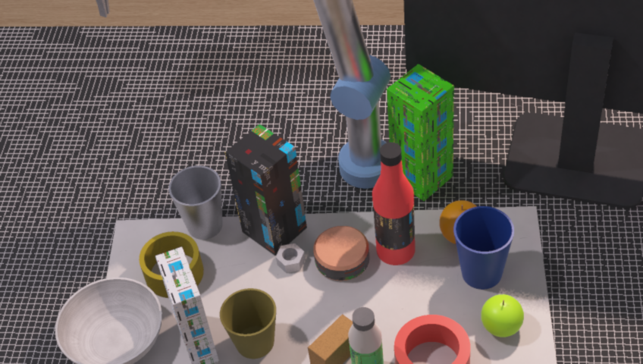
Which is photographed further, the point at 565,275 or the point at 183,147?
the point at 183,147

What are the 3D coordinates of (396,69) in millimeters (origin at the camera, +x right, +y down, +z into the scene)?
(134, -200, 2008)

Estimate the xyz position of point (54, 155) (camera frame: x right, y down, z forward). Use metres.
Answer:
(-0.458, -0.045, 1.939)

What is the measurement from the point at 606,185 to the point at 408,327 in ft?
1.41

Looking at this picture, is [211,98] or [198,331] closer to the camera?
[198,331]

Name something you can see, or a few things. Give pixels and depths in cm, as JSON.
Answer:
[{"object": "cup", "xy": [483, 237], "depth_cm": 169.2}]

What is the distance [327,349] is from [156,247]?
0.34 metres

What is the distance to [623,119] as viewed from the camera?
1.89 meters

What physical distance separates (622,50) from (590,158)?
21.6cm

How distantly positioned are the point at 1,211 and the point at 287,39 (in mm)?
602

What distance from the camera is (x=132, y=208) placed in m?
1.85

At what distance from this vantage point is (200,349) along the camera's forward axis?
1603mm

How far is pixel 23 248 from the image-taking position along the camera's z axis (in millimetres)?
1813

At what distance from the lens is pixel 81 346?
1.67 m

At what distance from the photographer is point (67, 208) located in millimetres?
1859

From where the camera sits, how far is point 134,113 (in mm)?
1990

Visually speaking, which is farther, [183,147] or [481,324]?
[183,147]

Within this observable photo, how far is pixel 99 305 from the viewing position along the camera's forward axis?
5.585 ft
